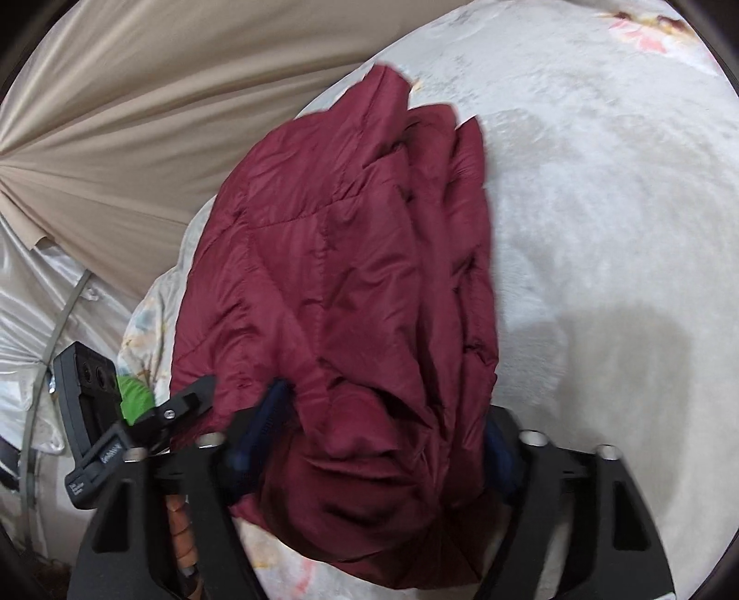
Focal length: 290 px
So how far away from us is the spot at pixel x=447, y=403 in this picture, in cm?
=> Around 9.6 centimetres
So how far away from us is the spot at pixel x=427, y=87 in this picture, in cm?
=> Around 25.5 centimetres
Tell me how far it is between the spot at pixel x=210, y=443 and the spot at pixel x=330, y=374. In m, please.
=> Around 0.055 metres
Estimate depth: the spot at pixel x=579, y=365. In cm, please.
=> Around 8.7 centimetres
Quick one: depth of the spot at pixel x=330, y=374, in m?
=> Around 0.113 metres
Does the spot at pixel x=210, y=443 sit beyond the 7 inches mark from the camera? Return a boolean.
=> False
